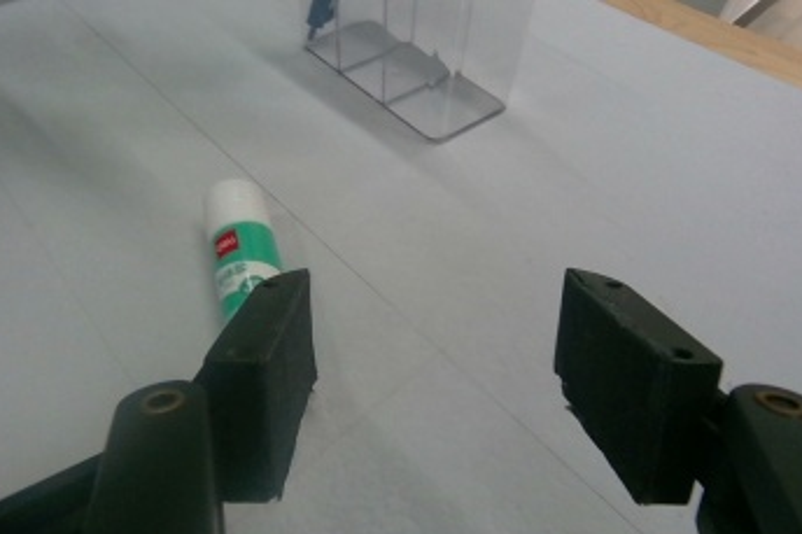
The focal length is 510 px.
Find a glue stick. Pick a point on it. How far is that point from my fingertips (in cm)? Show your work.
Where the fingertips would meet: at (430, 308), depth: about 11.2 cm
Glue stick: at (238, 225), depth: about 19.2 cm
Ahead = object depth - fingertip depth = 19.2 - 11.2 = 8.0 cm
Right of the fingertips: about -6.6 cm
Down from the fingertips: about -2.7 cm
Straight-line distance = sqrt(ahead^2 + right^2 + down^2) = sqrt(8.0^2 + (-6.6)^2 + (-2.7)^2) = 10.7 cm
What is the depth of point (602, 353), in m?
0.08
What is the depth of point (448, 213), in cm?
23.5
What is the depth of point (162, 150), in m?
0.26
